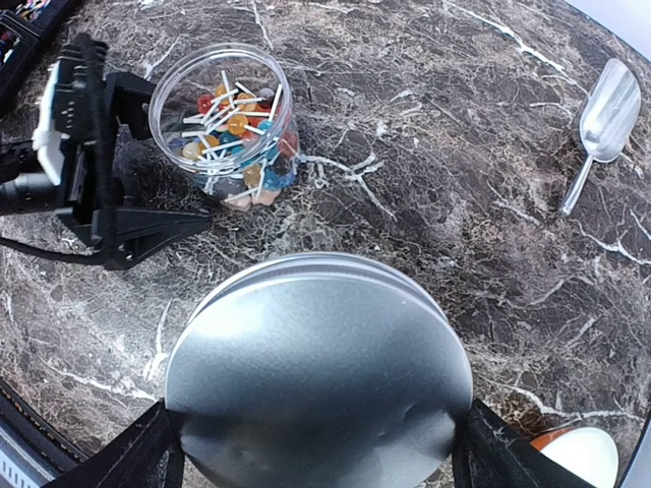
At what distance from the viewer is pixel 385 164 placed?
0.888 ft

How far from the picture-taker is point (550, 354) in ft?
0.788

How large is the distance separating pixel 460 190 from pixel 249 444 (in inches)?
9.76

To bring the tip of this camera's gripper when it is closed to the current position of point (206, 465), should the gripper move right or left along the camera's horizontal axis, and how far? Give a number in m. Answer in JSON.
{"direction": "left", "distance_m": 0.032}

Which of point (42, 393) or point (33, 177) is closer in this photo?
point (33, 177)

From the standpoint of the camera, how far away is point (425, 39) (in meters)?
0.292

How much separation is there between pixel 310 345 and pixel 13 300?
362mm

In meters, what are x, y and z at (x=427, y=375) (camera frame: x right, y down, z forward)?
(0.027, 0.032, 0.079)

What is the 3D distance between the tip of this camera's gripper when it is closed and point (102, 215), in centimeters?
16.9

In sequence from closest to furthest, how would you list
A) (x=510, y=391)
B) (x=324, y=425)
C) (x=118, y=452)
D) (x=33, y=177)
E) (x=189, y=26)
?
(x=118, y=452) < (x=324, y=425) < (x=33, y=177) < (x=510, y=391) < (x=189, y=26)

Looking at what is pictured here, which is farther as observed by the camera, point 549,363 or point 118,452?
point 549,363

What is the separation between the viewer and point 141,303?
0.258m

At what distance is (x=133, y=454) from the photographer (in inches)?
2.51

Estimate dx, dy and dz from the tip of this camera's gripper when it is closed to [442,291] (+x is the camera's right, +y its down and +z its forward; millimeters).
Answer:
(97, -16, 159)

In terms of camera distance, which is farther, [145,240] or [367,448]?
[145,240]

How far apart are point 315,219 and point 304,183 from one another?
0.030 m

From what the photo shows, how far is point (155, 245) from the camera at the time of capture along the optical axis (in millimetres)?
225

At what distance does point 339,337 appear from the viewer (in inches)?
3.01

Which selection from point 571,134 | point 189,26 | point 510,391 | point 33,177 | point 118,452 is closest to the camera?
point 118,452

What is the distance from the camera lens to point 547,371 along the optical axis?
0.238 metres

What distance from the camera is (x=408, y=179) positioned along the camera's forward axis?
268mm

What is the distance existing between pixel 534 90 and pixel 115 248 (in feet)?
1.285

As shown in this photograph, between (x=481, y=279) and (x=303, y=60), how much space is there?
0.245 m

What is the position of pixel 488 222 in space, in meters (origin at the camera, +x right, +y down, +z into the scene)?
(0.141, -0.018, 0.261)

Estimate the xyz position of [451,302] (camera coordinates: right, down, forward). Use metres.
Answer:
(0.104, 0.044, 0.251)

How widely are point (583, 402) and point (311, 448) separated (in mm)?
300

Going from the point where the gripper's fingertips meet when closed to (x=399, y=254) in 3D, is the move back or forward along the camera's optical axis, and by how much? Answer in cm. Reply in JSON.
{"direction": "forward", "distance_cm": 16.5}
